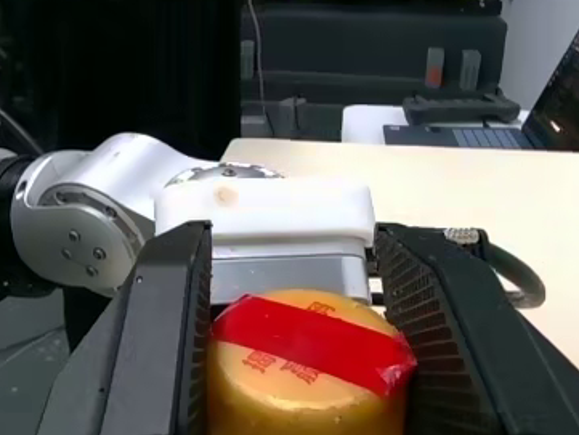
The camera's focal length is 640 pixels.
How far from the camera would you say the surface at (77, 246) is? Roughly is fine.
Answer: 247 mm
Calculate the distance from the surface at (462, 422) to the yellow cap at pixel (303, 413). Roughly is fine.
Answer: 18 mm
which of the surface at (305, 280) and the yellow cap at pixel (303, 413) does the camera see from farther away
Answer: The surface at (305, 280)
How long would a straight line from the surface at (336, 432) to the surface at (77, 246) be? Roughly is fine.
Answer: 192 mm
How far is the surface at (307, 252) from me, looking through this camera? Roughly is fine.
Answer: 127 mm
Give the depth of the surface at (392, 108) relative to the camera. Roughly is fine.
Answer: 1057 mm
